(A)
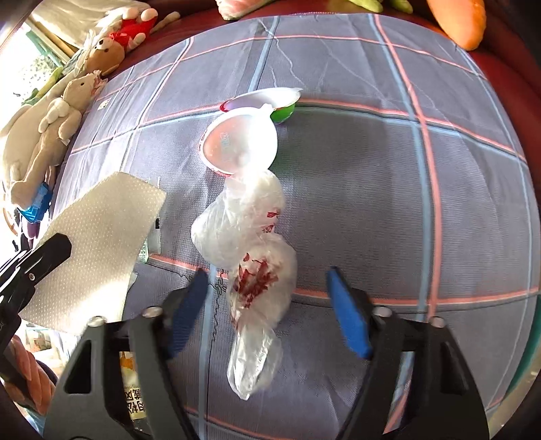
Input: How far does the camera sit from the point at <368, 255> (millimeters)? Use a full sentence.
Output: Looking through the camera, the point at <368, 255> is about 133 millimeters away.
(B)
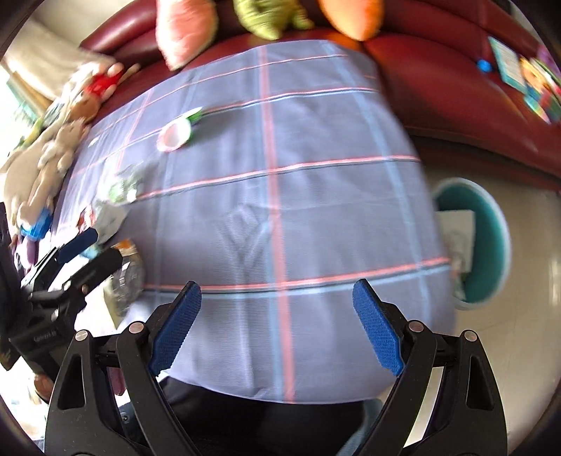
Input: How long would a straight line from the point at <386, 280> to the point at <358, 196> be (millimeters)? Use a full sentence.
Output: The distance from the point at <386, 280> to the point at <358, 196> is 107 millimeters.
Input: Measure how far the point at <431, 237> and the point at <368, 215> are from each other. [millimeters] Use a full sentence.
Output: The point at <431, 237> and the point at <368, 215> are 89 millimeters apart.
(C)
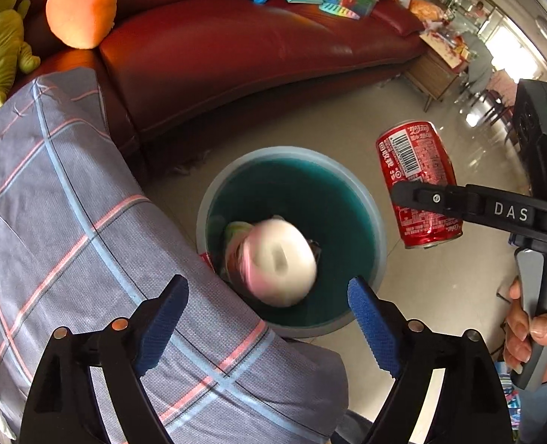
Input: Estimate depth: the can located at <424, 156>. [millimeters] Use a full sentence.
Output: The can located at <424, 156> appears at a camera distance of 136 millimeters.
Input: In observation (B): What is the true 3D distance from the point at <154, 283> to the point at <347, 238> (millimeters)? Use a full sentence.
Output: The Euclidean distance from the point at <154, 283> to the point at <347, 238> measures 265 millimeters.
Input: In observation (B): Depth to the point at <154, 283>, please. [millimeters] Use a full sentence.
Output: The point at <154, 283> has a depth from the camera of 263 millimeters.
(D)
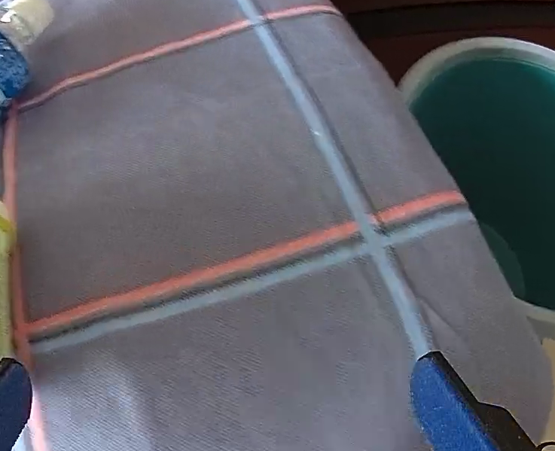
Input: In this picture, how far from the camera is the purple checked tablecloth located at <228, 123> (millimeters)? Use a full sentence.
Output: The purple checked tablecloth located at <228, 123> appears at a camera distance of 230 millimeters.
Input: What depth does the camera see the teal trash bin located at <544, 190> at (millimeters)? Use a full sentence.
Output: The range from the camera to the teal trash bin located at <544, 190> is 422 millimeters.
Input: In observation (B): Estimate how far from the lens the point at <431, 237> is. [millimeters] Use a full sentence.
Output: The depth at the point at <431, 237> is 217 millimeters.
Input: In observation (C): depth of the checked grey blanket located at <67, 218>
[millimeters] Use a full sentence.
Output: Along the camera's viewing axis, the checked grey blanket located at <67, 218> is 144 millimeters out.
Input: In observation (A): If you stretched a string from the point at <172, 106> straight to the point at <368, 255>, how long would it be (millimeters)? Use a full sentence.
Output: The segment joining the point at <172, 106> and the point at <368, 255> has a length of 274 millimeters.
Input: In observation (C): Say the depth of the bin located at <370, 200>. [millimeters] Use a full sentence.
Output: As far as I can tell, the bin located at <370, 200> is 294 millimeters from the camera.
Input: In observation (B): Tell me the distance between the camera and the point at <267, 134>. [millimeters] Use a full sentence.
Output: The estimated depth of the point at <267, 134> from the camera is 310 millimeters.
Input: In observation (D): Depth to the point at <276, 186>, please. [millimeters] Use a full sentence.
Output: Measured from the camera, the point at <276, 186> is 211 millimeters away.
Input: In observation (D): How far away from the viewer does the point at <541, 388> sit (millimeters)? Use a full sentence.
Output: The distance between the lens and the point at <541, 388> is 183 millimeters.
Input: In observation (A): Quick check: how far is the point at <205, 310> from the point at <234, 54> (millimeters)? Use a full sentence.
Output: The Euclidean distance from the point at <205, 310> to the point at <234, 54> measures 314 millimeters.
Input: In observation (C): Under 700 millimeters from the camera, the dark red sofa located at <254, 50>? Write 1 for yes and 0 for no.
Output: 1
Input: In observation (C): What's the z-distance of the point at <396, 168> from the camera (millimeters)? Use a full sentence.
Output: Relative to the camera, the point at <396, 168> sits at a depth of 149 millimeters.
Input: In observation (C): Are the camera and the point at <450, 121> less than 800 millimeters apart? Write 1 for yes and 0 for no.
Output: 0
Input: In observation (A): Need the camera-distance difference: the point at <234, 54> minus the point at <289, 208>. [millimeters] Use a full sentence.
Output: The extra depth of the point at <234, 54> over the point at <289, 208> is 70 millimeters.
